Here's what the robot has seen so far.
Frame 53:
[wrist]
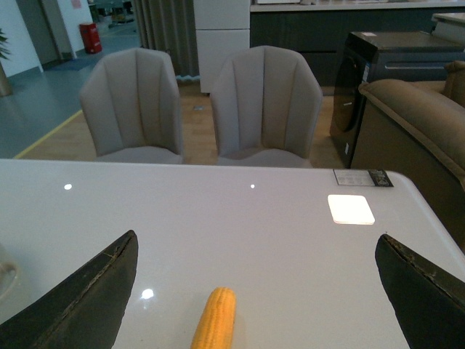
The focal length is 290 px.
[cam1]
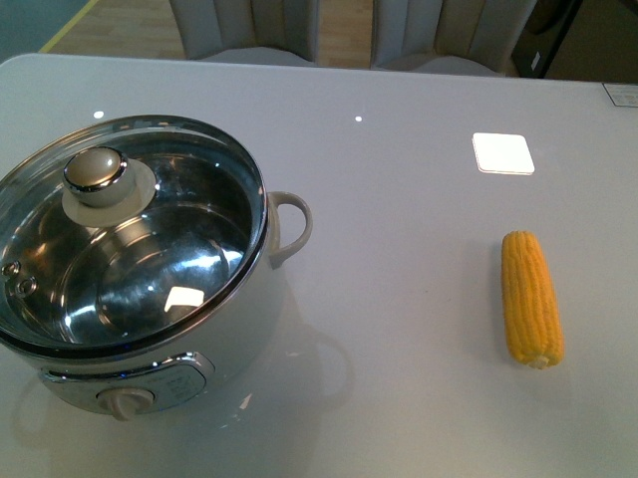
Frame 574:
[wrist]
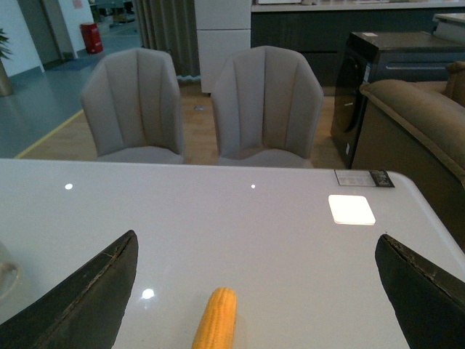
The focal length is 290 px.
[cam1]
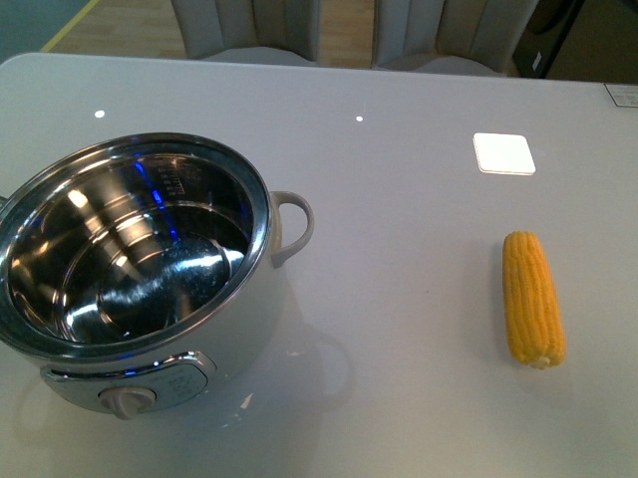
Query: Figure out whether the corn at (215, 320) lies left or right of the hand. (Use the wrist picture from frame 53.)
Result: Left, as far as I can tell.
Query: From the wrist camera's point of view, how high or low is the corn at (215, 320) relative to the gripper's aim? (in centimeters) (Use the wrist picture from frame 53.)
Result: 27.6 cm down relative to the gripper axis.
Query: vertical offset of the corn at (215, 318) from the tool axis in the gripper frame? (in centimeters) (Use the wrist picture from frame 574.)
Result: About 27.7 cm down.
